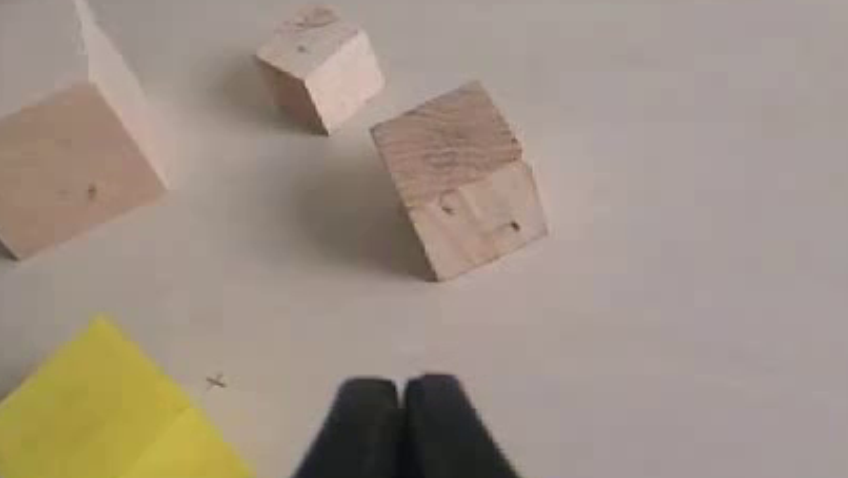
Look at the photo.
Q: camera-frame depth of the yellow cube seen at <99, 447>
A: about 33.7 cm
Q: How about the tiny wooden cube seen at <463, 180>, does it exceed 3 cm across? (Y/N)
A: Y
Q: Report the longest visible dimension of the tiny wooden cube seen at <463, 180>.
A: about 6.7 cm
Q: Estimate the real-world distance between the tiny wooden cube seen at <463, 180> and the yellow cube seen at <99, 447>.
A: about 15.6 cm
